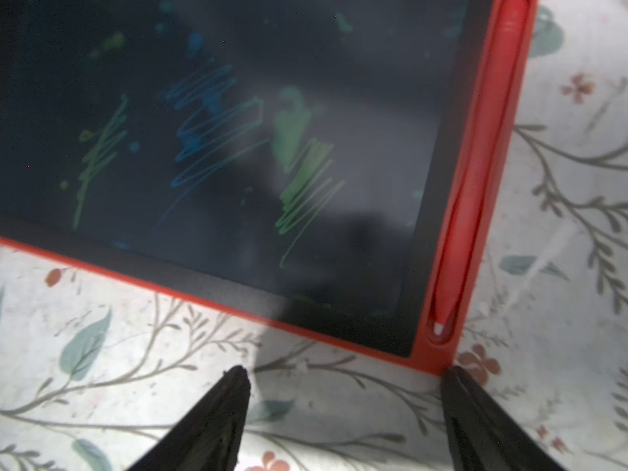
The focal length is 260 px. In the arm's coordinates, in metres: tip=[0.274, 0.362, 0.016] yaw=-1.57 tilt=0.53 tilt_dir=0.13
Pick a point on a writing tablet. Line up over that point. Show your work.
Writing tablet: pixel (244, 212)
Spot straight below the gripper: (351, 377)
Gap right in the picture ≈ -0.040 m
Gap up in the picture ≈ 0.057 m
Picture right, in the arm's axes = (cos(yaw), sin(yaw)) = (cos(-1.57), sin(-1.57)) = (0.001, -1.000)
Picture up, in the arm's axes = (-sin(yaw), cos(yaw)) = (1.000, 0.001)
Move = gap right * picture right + gap up * picture up = -0.040 * (0.001, -1.000) + 0.057 * (1.000, 0.001) = (0.057, 0.040) m
Goal = tip + move = (0.274, 0.362) + (0.057, 0.040) = (0.331, 0.402) m
Distance to move = sqrt(0.057^2 + 0.040^2) = 0.070 m
Lined up already (within 0.02 m)? 0.070 >= 0.02, so no
